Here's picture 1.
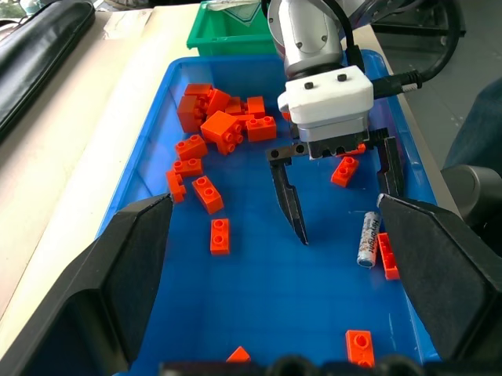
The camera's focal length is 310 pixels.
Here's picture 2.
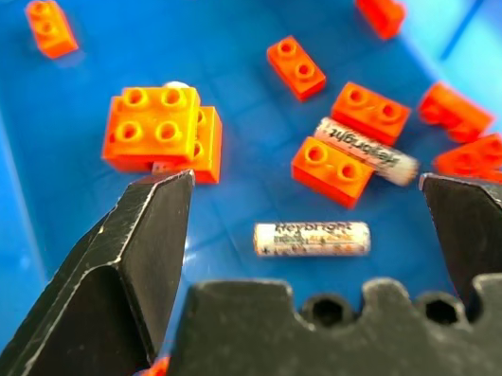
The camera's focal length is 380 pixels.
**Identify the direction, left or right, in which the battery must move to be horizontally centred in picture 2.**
Left.

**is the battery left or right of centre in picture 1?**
Right.

